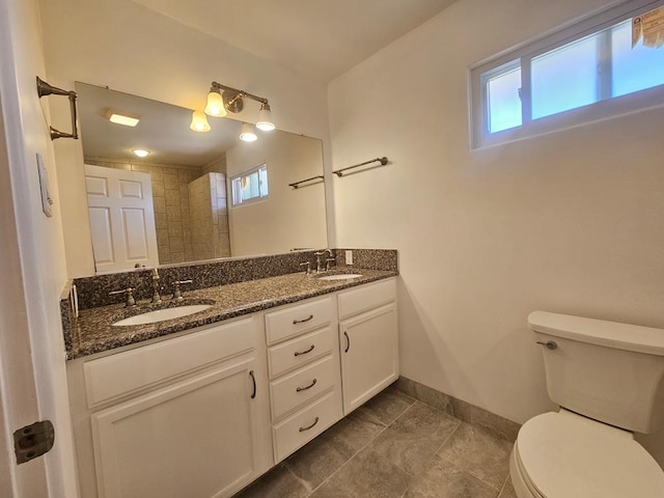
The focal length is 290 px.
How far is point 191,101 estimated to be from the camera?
165 cm

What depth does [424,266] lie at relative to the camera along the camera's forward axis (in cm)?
185

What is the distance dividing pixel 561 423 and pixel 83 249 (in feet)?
6.95

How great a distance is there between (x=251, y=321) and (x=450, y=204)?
1275 mm

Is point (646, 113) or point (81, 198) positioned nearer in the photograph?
point (646, 113)

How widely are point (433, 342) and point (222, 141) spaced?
1.84 metres

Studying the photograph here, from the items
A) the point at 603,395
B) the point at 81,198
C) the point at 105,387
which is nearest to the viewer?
the point at 105,387

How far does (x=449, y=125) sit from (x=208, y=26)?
1477 millimetres

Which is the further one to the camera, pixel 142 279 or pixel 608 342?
pixel 142 279

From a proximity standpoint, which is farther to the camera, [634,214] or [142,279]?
[142,279]

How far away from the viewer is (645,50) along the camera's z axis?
3.79ft

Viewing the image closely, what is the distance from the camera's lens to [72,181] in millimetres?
1307

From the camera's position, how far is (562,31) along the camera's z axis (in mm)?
1311

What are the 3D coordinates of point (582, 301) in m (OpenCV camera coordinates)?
(1.13, 0.24, 1.30)

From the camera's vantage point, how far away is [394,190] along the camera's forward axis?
1.95 metres

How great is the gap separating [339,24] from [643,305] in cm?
202

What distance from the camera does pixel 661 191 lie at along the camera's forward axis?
1104 millimetres

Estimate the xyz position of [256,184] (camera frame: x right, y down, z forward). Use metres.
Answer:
(-0.51, -0.44, 1.96)

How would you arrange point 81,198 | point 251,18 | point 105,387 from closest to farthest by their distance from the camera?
point 105,387, point 81,198, point 251,18

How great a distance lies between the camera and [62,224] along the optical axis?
127cm

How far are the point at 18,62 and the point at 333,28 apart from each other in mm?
1634

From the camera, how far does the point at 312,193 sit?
89.7 inches

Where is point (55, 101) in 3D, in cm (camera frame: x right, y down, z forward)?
(-121, -64, 126)
